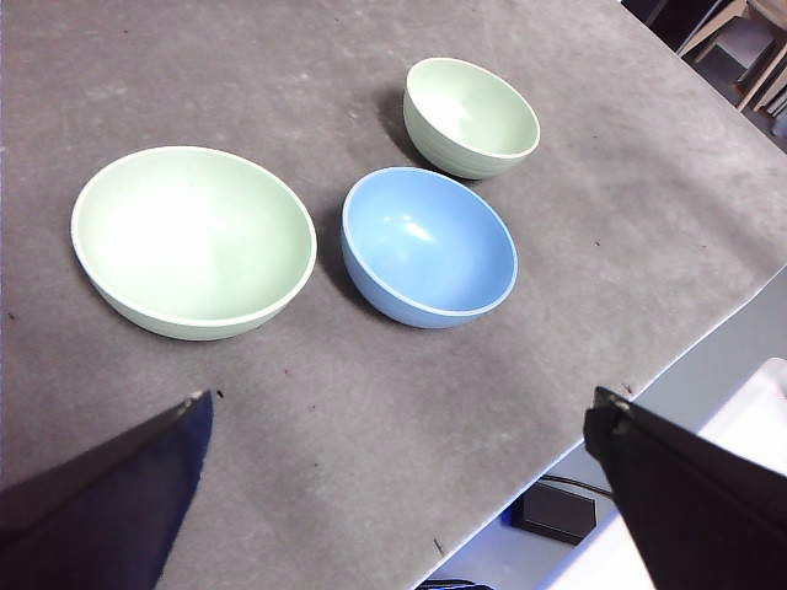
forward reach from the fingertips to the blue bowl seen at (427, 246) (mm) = 333
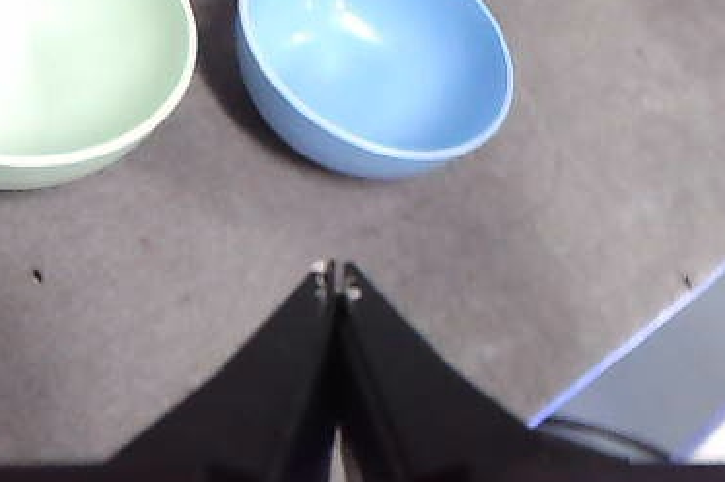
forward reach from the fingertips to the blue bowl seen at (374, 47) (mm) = 332
